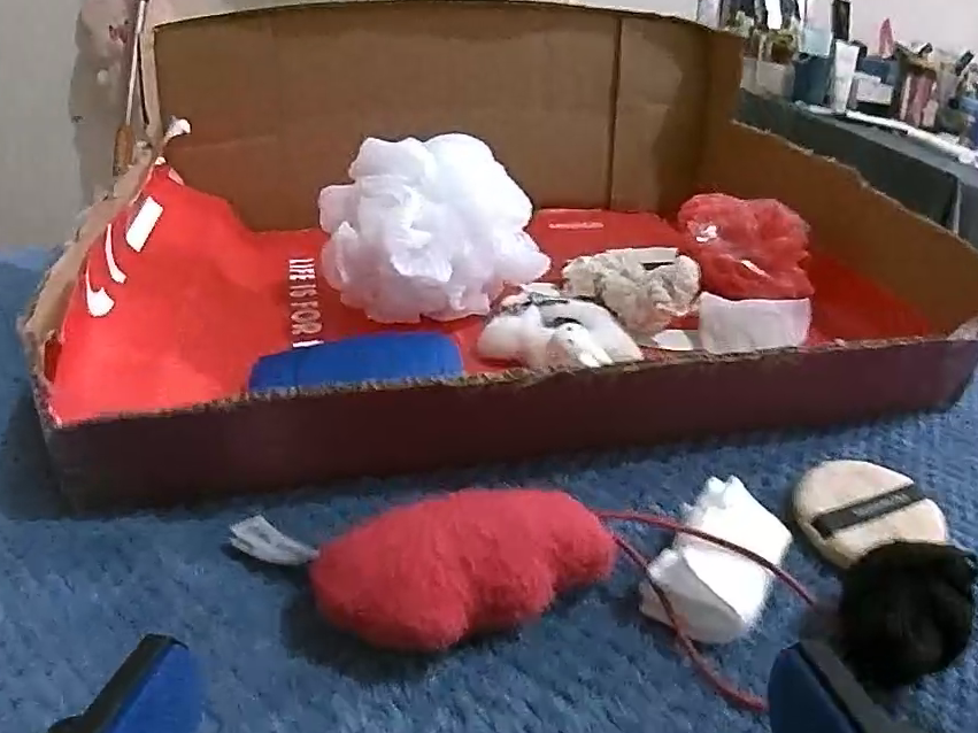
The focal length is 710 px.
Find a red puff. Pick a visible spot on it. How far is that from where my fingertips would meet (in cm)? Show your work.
Where the fingertips would meet: at (477, 630), depth ≈ 13.1 cm
Red puff: at (431, 575), depth ≈ 15.7 cm
Ahead = object depth − fingertip depth = 15.7 − 13.1 = 2.6 cm
Right of the fingertips ≈ -1.0 cm
Down from the fingertips ≈ -0.6 cm
Distance = √(ahead² + right² + down²) = √(2.6² + (-1.0)² + (-0.6)²) = 2.8 cm
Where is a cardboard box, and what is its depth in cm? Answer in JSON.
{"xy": [598, 108], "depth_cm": 41.1}
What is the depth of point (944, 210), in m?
0.78
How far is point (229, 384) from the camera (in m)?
0.25
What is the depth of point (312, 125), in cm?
37.8
